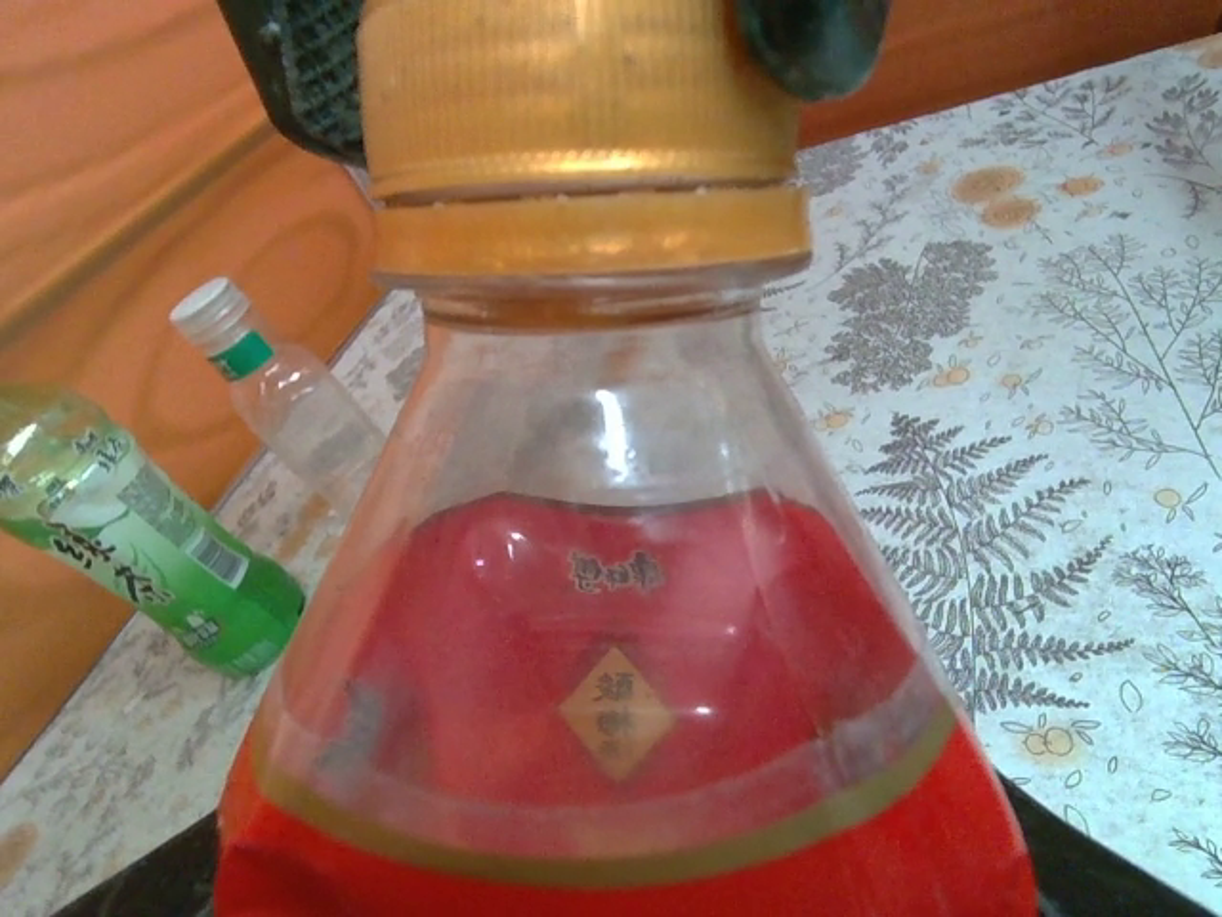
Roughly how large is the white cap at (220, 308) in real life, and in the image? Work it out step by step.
Physical span ≈ 4.0 cm
Opposite edges: (189, 340), (240, 288)
Apparent span = √((240 - 189)² + (340 - 288)²) = 73 px
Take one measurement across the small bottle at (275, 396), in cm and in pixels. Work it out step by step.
Physical span ≈ 5.6 cm
Opposite edges: (249, 423), (315, 357)
Apparent span = √((315 - 249)² + (423 - 357)²) = 93 px
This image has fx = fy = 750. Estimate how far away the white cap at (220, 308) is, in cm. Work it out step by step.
Distance = focal length × physical span / apparent span = 750 × 4.0 / 73 = 41.1 cm
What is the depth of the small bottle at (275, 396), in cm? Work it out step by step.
Distance = focal length × physical span / apparent span = 750 × 5.6 / 93 = 45.2 cm
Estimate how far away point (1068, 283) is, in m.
0.369
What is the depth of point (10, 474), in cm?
32.5
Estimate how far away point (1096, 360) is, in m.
0.328
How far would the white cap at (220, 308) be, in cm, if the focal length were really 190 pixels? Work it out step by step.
Distance = focal length × physical span / apparent span = 190 × 4.0 / 73 = 10.4 cm
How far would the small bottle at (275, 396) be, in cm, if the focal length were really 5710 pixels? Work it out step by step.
Distance = focal length × physical span / apparent span = 5710 × 5.6 / 93 = 343.8 cm
